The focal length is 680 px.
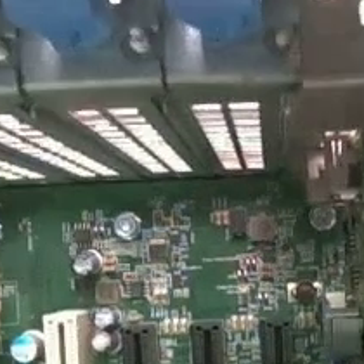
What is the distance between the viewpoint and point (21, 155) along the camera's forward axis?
160 millimetres

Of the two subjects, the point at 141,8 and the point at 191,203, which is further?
the point at 191,203

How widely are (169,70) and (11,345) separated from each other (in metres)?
0.135

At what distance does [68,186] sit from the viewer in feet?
0.701

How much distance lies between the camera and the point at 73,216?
8.36 inches

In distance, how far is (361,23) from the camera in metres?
0.098

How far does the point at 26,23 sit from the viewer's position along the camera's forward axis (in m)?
0.095

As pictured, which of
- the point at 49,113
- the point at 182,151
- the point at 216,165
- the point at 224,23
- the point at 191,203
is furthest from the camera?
the point at 191,203

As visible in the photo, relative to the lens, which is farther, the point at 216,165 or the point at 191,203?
the point at 191,203

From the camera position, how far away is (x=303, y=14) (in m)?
0.099

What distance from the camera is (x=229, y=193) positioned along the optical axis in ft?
0.679

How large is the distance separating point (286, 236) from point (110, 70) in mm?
113

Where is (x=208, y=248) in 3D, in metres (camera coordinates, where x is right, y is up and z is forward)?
(0.008, -0.020, 0.206)

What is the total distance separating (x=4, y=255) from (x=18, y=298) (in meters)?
0.014

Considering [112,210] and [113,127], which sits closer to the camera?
[113,127]

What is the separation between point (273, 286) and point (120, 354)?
0.163 feet

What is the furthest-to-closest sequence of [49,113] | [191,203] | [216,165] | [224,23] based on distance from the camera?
[191,203], [216,165], [49,113], [224,23]

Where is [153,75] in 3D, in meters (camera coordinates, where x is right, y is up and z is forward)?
(-0.004, 0.015, 0.102)

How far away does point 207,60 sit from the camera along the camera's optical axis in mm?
101

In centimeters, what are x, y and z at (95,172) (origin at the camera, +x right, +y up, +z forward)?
(-2.3, 0.2, 19.3)

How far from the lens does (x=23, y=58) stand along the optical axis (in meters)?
0.104

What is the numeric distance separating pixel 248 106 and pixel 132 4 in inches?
1.02

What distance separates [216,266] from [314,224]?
1.26 inches
